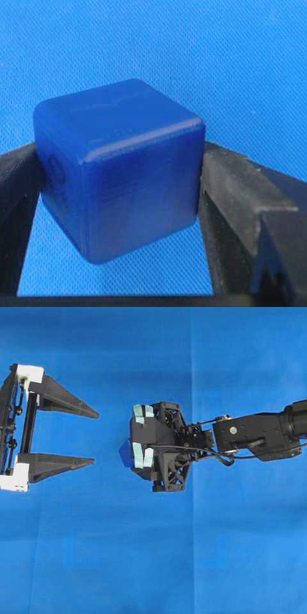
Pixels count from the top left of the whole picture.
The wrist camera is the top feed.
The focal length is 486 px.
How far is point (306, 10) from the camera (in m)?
0.224
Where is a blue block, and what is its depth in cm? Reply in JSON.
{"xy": [119, 168], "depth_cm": 12.3}
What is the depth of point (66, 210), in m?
0.138
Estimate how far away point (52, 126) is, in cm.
13.3
